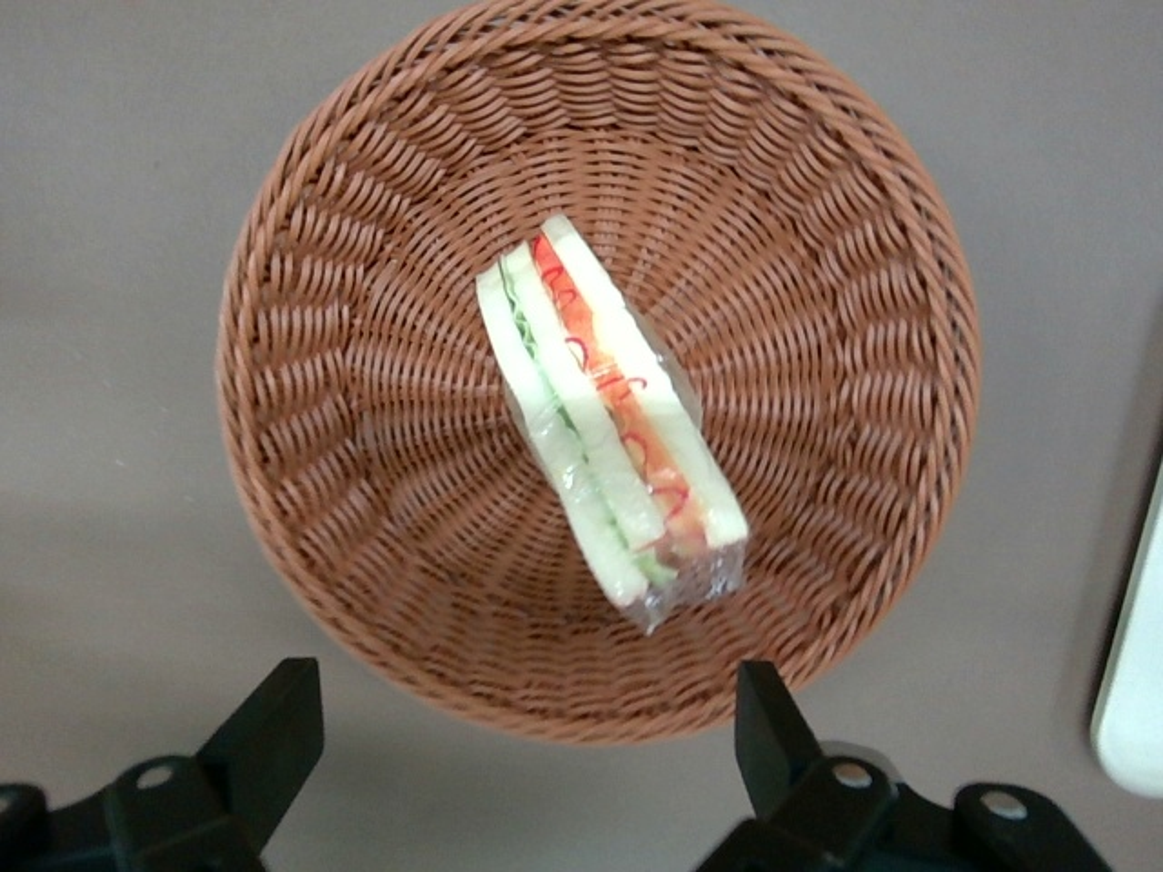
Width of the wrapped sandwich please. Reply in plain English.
Just about 5.1 cm.
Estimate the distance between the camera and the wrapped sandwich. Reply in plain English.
Its depth is about 21.2 cm.
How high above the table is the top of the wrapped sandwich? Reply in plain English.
It reaches 13.2 cm.
